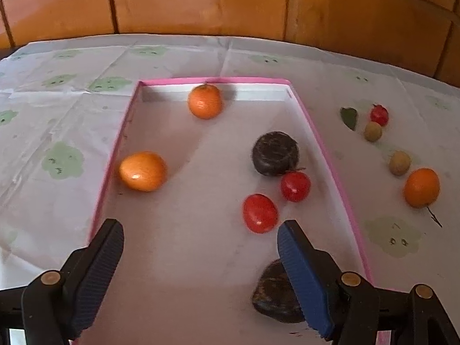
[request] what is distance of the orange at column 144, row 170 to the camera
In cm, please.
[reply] 21.8 cm
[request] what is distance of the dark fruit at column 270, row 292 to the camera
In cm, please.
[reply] 14.6 cm
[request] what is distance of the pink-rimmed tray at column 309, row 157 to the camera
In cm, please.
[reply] 25.8 cm
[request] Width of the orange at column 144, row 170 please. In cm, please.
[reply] 4.2 cm
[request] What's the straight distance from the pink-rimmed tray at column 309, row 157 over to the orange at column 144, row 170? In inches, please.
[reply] 6.3 in
